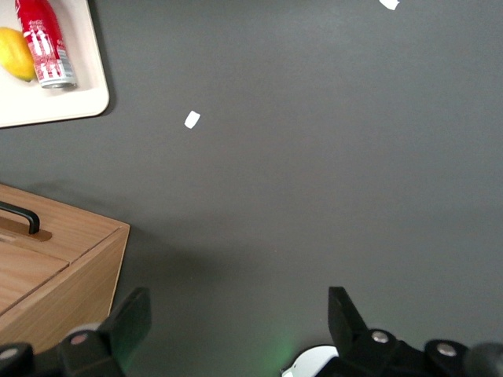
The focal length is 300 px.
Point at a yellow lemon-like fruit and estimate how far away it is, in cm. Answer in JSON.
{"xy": [16, 53], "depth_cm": 47.3}
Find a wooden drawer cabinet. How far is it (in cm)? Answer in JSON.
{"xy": [48, 266], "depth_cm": 40.4}
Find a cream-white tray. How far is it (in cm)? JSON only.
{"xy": [54, 107], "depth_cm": 53.1}
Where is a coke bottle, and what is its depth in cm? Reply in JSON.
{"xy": [44, 41], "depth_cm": 46.6}
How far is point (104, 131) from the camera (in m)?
0.543
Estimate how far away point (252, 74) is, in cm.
51.3
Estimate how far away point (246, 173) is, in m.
0.555
